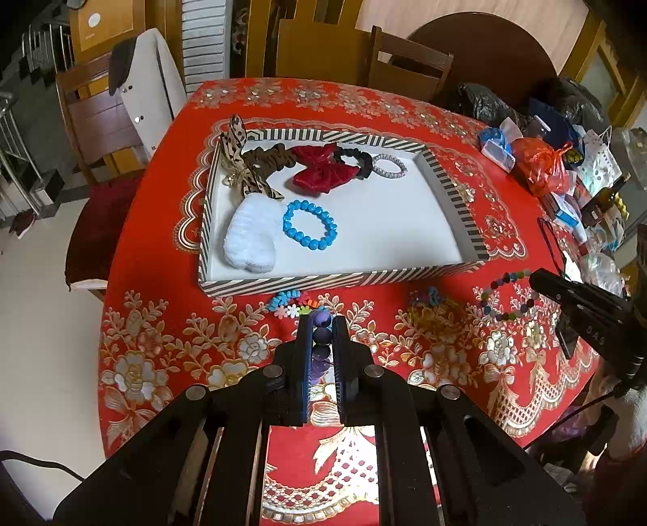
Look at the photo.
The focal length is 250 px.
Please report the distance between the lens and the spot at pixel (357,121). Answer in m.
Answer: 0.42 m
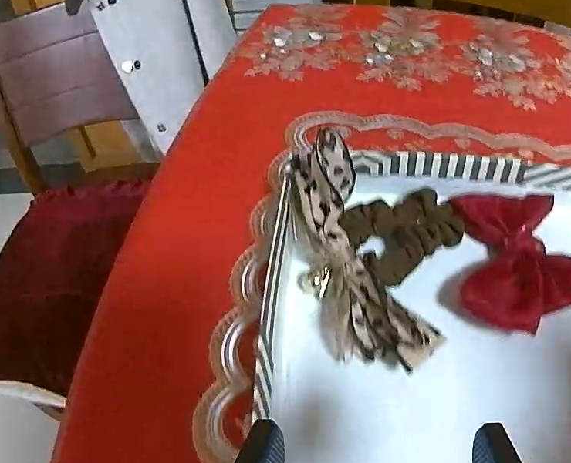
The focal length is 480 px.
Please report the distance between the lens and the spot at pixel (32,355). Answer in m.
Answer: 0.62 m
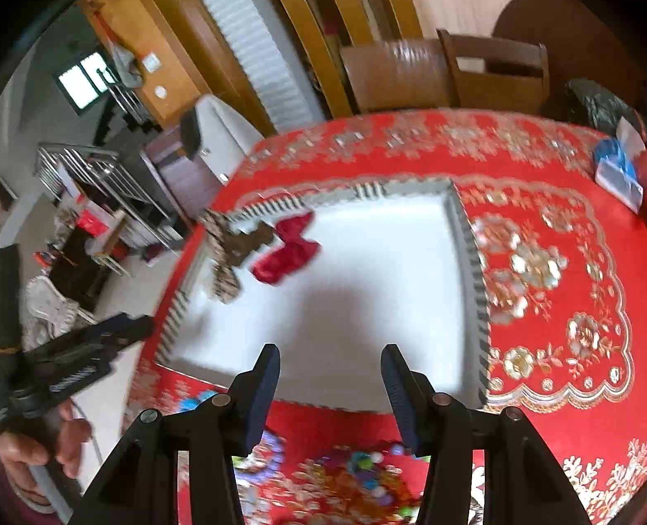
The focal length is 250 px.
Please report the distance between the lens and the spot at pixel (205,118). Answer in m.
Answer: 0.68 m
